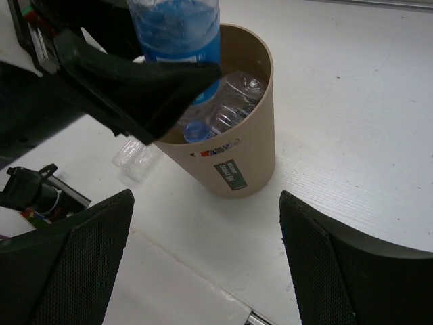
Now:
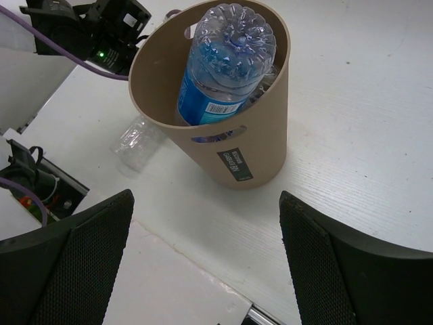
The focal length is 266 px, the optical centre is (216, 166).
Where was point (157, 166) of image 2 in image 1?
[158, 177]
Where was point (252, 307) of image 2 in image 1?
[252, 313]
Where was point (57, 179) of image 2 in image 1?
[59, 192]
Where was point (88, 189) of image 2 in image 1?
[89, 201]
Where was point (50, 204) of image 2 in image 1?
[52, 217]
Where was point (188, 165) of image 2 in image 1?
[187, 176]
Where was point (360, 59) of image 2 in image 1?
[349, 74]
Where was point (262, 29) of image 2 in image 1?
moved
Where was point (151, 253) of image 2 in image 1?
[153, 263]
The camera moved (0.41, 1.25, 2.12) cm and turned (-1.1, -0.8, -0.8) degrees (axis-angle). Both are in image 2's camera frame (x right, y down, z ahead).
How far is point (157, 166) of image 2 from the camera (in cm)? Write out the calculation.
Same point in image 1: (158, 177)
Lens distortion: small
Without the rotation = (158, 177) rotated by (1.1, 0.8, 0.8) degrees = (162, 171)
Shift in x = 162 - 157 = 5 px, too small to triangulate
Depth by eye ≈ 55.7 cm
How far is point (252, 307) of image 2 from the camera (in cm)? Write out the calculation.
Same point in image 1: (252, 313)
Lens distortion: small
Without the rotation = (252, 313) rotated by (1.1, 0.8, 0.8) degrees = (253, 307)
Shift in x = 253 - 252 = 1 px, too small to triangulate
Depth by eye ≈ 40.6 cm
